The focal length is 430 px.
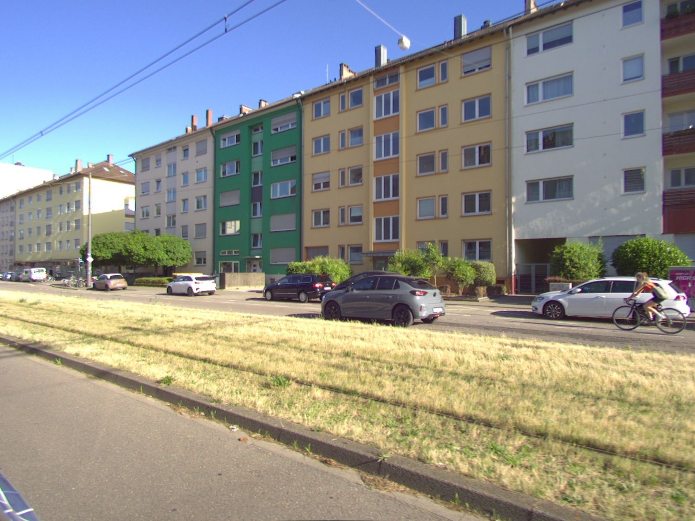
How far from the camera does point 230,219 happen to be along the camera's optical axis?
4109 cm

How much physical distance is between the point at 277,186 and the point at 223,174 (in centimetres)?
898

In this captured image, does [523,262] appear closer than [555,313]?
No

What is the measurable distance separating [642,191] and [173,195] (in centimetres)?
4411

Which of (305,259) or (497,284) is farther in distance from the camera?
(305,259)

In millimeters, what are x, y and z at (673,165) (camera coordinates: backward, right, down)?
(-22133, 16201, -4610)

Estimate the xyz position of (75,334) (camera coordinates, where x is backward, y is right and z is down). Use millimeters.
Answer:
(-8565, -5487, 1443)

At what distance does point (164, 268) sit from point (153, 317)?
1544 inches

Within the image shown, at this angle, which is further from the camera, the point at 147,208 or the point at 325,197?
the point at 147,208

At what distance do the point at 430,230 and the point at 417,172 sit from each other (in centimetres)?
396

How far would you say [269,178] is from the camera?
124ft

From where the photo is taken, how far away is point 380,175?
30.6 meters

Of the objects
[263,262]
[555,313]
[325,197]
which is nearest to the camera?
[555,313]

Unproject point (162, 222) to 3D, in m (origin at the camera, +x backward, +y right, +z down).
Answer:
(-48.55, -21.06, -4.24)

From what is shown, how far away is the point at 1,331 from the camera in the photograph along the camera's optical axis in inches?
358

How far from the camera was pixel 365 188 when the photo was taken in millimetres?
31665

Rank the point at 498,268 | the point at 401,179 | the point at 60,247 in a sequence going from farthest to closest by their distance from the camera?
the point at 60,247
the point at 401,179
the point at 498,268

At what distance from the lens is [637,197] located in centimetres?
2183

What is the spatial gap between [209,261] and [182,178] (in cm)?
1036

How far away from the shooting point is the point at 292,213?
36112mm

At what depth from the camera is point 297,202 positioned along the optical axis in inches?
1410

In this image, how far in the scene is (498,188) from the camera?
25.9 m

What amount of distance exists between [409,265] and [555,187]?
908cm
